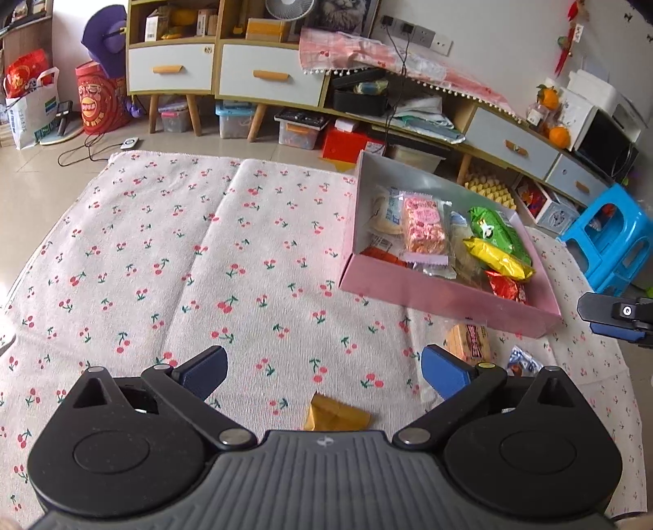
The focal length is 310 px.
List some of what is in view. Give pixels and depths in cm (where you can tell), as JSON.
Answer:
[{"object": "blue stool", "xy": [608, 241]}, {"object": "tan biscuit pack", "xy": [469, 341], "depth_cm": 23.9}, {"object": "pink bar", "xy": [423, 224], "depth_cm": 27.5}, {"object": "pink box", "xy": [441, 292], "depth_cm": 25.1}, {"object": "cherry-print cloth", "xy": [184, 253], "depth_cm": 25.7}, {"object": "gold wrapper", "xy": [333, 416], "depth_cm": 18.8}]

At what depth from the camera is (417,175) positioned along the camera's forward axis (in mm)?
373

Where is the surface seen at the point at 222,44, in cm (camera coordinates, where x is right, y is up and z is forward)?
(-33.8, 77.3, 74.8)

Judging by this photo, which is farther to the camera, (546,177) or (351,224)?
(546,177)

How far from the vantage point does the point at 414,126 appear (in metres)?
0.950

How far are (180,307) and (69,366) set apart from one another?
109 mm

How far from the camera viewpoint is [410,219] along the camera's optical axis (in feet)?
0.931

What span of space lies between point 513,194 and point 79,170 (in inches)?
77.58

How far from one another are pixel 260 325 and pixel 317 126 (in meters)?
0.936

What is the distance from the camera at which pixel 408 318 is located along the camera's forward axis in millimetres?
268

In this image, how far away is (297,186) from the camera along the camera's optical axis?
358mm

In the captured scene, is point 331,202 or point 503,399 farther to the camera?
point 331,202

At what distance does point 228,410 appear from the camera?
0.182m

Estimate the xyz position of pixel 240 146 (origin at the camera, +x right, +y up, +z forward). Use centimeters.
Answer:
(-31.4, 49.1, 103.9)

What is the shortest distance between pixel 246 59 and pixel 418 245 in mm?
937

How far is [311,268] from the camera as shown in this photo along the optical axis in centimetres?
27.8

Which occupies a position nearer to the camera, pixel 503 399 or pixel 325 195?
pixel 503 399

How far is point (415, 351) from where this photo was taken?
0.805 ft
